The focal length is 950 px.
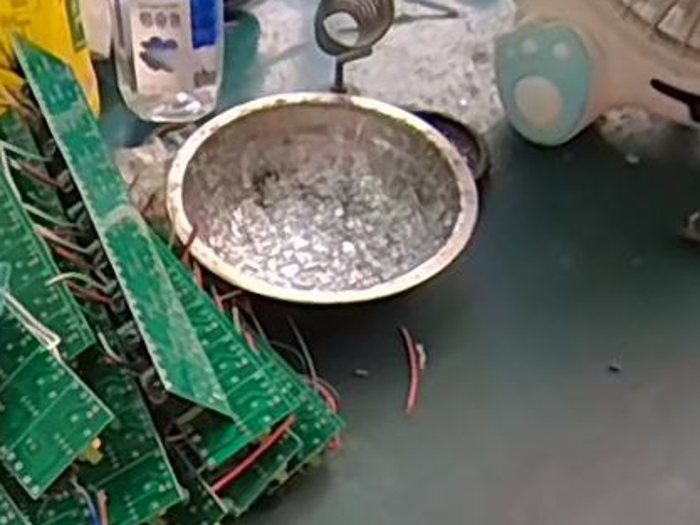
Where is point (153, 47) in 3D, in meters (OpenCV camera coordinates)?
(-0.098, -0.105, 0.470)

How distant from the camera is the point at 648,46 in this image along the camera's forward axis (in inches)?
18.32

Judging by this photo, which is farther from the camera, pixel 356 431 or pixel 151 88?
pixel 151 88

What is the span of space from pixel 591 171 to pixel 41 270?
28.5 cm

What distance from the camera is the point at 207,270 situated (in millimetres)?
378

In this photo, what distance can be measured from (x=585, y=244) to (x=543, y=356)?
0.072 metres

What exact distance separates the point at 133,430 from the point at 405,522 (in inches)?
4.26

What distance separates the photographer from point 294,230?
0.444m

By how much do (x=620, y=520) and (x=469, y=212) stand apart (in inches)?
5.33

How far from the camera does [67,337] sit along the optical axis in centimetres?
32.3

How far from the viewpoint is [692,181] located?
1.654ft

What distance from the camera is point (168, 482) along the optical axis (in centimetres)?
30.2

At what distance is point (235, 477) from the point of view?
0.330 m

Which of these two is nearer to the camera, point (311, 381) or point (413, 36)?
point (311, 381)

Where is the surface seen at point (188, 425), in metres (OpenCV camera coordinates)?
(-0.057, 0.057, 0.326)

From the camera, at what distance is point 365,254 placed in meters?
0.439

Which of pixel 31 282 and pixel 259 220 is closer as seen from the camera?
pixel 31 282

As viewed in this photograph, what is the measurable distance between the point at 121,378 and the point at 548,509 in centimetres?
16.5

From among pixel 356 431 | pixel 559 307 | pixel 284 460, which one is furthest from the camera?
pixel 559 307

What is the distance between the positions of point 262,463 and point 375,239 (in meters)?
0.146

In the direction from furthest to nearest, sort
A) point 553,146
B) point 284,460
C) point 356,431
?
point 553,146 → point 356,431 → point 284,460

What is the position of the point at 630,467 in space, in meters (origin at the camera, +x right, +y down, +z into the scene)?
(0.106, 0.080, 0.379)

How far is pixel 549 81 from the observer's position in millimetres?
479
